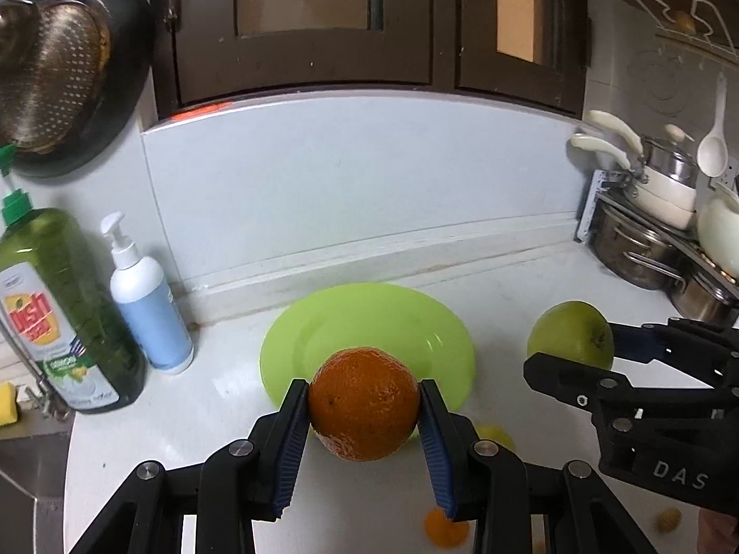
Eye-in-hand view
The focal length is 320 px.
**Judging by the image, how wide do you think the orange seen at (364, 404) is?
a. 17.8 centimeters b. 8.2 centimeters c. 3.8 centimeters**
c.

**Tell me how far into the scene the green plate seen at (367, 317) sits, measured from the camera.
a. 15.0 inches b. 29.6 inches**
a.

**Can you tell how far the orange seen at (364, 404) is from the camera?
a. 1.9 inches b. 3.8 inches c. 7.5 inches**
b.

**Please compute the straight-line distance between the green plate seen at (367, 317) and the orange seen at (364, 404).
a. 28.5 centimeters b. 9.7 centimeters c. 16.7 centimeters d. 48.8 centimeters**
a.

